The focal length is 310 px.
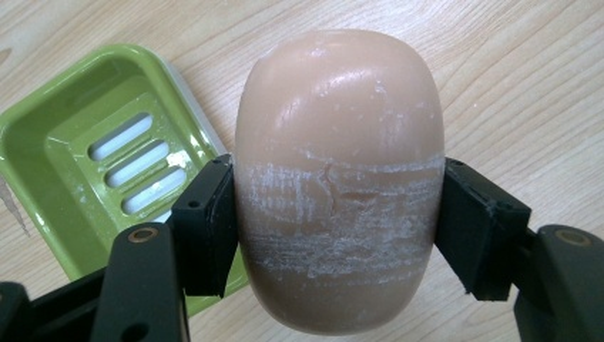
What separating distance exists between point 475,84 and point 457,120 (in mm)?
20

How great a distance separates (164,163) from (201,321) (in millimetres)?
95

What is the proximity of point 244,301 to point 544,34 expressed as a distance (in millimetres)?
216

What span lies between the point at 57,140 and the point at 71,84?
0.041 m

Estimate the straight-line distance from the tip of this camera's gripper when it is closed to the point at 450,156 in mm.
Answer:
90

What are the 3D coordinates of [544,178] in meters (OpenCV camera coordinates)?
(0.131, 0.005, 0.163)

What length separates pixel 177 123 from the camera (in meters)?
0.141

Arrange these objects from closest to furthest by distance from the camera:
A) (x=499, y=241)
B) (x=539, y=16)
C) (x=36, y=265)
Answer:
(x=499, y=241), (x=539, y=16), (x=36, y=265)

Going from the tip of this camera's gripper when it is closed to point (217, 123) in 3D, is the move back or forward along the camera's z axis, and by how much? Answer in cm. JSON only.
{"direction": "forward", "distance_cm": 6.0}

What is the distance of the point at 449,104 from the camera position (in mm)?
164

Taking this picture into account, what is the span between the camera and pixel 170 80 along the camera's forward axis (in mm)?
141

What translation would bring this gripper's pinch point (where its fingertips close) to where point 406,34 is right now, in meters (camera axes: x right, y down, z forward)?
(0.045, -0.078, 0.050)

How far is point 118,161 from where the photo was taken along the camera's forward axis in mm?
170

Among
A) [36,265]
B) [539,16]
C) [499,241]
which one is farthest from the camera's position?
[36,265]

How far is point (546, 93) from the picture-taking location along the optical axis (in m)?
0.160

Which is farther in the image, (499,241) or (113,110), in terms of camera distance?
(113,110)

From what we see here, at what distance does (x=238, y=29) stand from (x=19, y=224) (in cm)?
17.4

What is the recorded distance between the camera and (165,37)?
0.559 ft

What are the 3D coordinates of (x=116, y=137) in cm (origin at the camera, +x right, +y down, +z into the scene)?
(-10.1, -1.8, 16.9)

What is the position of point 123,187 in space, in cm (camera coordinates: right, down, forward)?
(-9.8, 0.9, 17.0)

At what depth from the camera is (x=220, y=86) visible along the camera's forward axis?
17.0 cm

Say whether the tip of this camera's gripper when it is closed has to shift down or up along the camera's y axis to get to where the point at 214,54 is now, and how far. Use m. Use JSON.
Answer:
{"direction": "up", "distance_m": 0.070}

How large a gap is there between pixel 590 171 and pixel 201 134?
0.201m

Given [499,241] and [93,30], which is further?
[93,30]

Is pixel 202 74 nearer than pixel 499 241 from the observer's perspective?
No

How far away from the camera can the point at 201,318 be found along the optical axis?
0.590 feet

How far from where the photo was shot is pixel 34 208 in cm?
14.6
